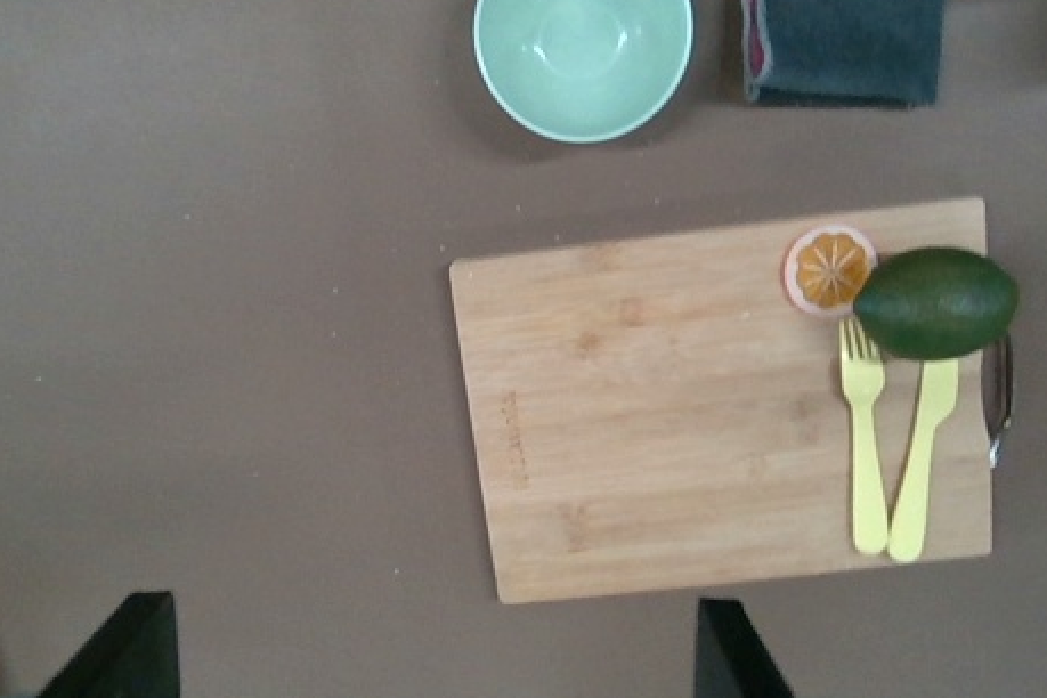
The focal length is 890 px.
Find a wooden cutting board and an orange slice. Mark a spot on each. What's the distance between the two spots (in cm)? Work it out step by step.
Wooden cutting board: pixel (658, 402), depth ≈ 56.5 cm
Orange slice: pixel (829, 265), depth ≈ 53.7 cm
Gap in the image plane ≈ 13.2 cm
Depth gap = 56.5 − 53.7 = 2.8 cm
Straight-line distance = √(gap in the image plane² + depth gap²) = √(13.2² + 2.8²) = 13.5 cm
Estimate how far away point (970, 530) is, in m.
0.571
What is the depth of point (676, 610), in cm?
60.7
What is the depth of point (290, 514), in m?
0.610
